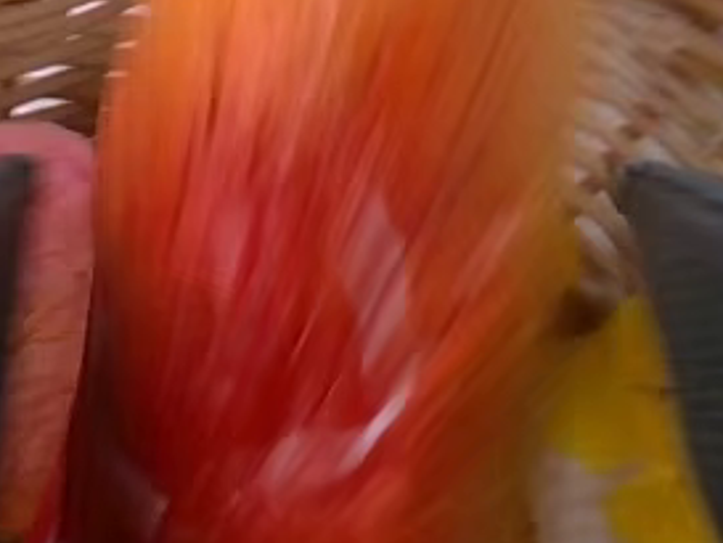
What's the distance from my viewpoint to the red-orange-yellow mango seen at (327, 221) in centimetres? Tell me briefly.
Answer:
Estimated at 8.9 centimetres.
What's the length of the vector from the spot at pixel (483, 162) to the spot at pixel (491, 366) in centimetres? Tell me briefly.
Answer:
They're about 1.8 centimetres apart.
Tell me if the spot at pixel (91, 393) is beyond 3.7 centimetres from the camera. True or false?
Answer:
true
If you measured straight from the red-orange-yellow mango seen at (327, 221) to the spot at pixel (91, 393) with a ruler, what would you get in centimetres? Tell me briefly.
Answer:
Best guess: 2.6 centimetres.
Checking: how far is the spot at pixel (671, 78) from my camera right now in centimetres? Tell me briefly.
Answer:
19.7 centimetres from the camera.
Find the depth of the spot at pixel (157, 350). Use centimetres. Tell me briefly.
Answer:
I'd estimate 8.8 centimetres.
Camera-to-spot at pixel (374, 178) range in centimetres? Tell me briefly.
Answer:
8.8 centimetres or so.
